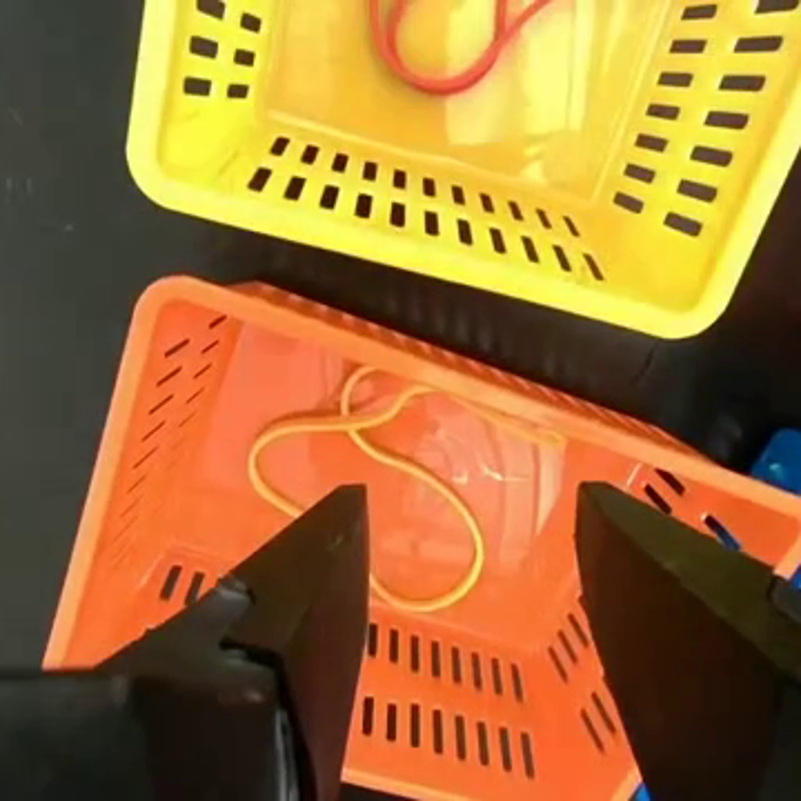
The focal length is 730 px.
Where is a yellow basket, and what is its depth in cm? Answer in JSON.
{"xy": [566, 188], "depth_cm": 17.9}
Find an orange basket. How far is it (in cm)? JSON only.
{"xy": [481, 715], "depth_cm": 21.3}
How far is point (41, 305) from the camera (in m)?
0.191
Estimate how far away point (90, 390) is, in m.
0.200
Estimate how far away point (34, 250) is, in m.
0.185
